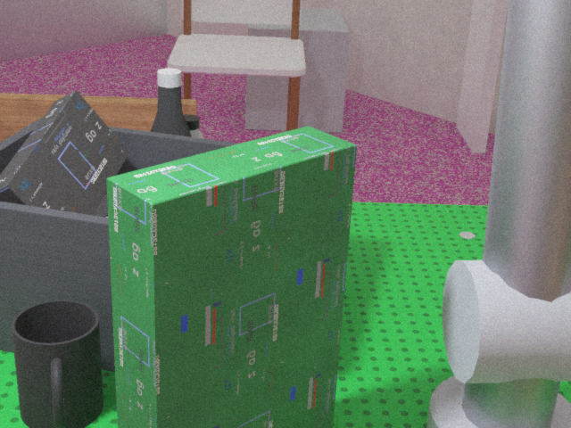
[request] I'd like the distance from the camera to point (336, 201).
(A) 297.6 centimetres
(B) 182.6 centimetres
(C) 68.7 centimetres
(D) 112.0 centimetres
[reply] C
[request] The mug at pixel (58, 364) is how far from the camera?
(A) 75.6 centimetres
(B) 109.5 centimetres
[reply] A
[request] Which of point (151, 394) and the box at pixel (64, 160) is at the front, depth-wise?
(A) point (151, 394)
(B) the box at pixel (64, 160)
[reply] A
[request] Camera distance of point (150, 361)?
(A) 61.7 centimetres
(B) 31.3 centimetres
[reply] A
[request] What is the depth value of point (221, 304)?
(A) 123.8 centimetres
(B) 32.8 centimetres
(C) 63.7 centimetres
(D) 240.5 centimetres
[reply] C
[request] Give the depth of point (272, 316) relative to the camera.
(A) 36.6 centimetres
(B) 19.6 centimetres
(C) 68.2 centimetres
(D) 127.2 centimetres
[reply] C
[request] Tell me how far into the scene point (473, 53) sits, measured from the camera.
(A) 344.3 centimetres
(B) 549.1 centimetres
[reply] A
